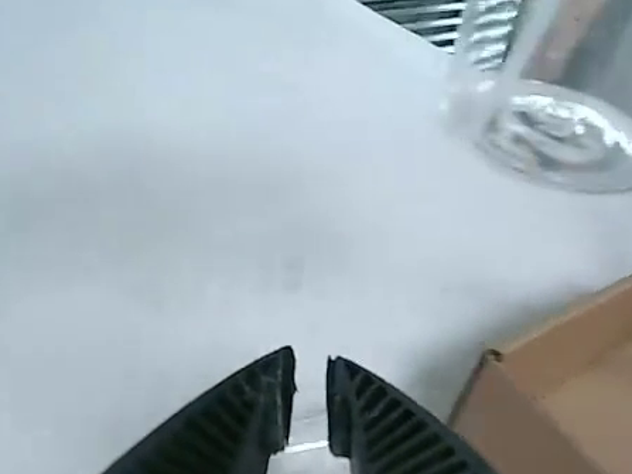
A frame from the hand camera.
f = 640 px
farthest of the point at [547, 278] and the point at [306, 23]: the point at [306, 23]
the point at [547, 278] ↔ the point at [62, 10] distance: 355 mm
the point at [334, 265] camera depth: 287 mm
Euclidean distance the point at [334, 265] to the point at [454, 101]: 224 mm
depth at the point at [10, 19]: 419 mm
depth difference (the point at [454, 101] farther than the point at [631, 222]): 87 mm
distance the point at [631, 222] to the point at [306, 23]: 284 mm
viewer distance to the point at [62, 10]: 442 mm
